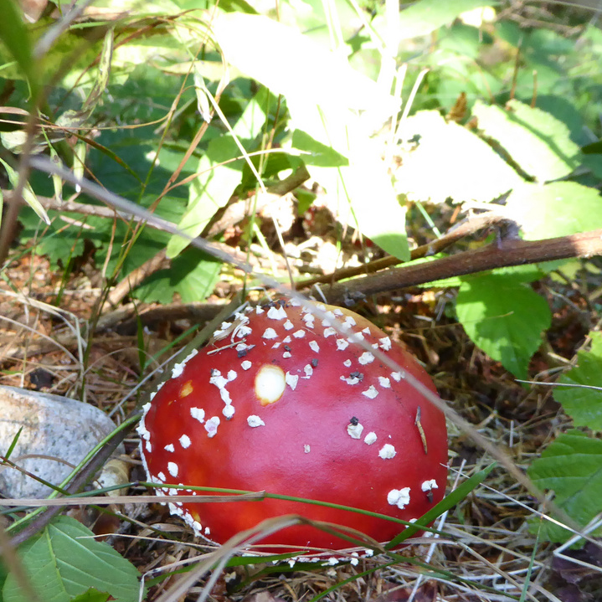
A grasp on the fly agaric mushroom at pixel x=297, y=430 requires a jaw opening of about 93 mm.
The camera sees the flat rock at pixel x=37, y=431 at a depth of 283 mm.
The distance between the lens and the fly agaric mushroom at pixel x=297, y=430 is 238 mm.
